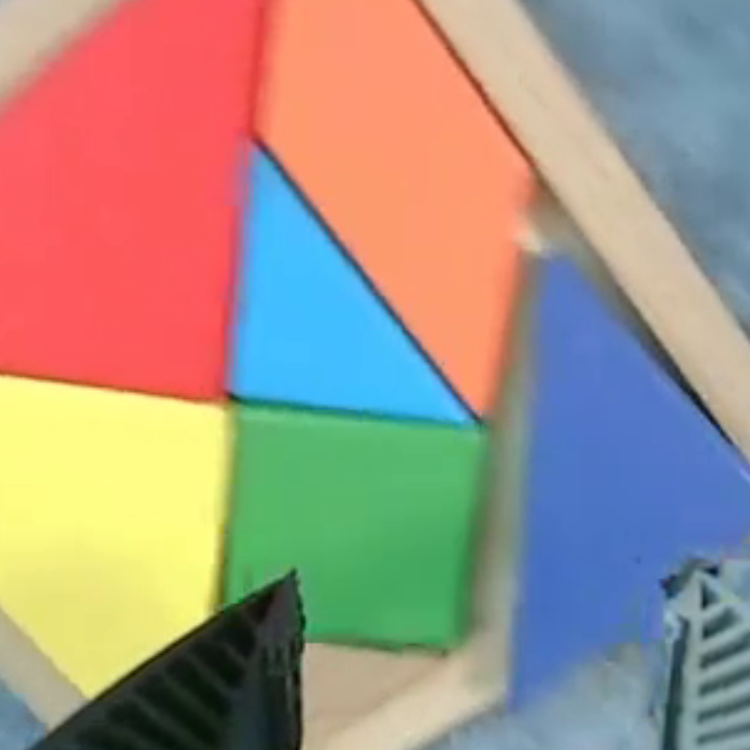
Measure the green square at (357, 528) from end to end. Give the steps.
Actual span ≈ 3.4 cm
Opposite edges: (233, 515), (472, 541)
Apparent span = √((472 - 233)² + (541 - 515)²) = 240 px
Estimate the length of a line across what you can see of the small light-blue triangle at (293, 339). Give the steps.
Actual span ≈ 2.4 cm
Opposite edges: (229, 389), (366, 283)
Apparent span = √((366 - 229)² + (389 - 283)²) = 173 px
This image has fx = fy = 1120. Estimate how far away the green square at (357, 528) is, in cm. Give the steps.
Depth = focal length × actual span / apparent span = 1120 × 3.4 / 240 = 15.9 cm
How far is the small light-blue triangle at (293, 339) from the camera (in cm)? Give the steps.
Depth = focal length × actual span / apparent span = 1120 × 2.4 / 173 = 15.5 cm
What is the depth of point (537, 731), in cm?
17.7
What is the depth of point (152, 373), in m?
0.153
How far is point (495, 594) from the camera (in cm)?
16.4
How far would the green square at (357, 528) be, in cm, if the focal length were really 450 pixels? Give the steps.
Depth = focal length × actual span / apparent span = 450 × 3.4 / 240 = 6.4 cm
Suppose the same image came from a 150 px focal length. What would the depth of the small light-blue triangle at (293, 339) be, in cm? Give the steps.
Depth = focal length × actual span / apparent span = 150 × 2.4 / 173 = 2.1 cm
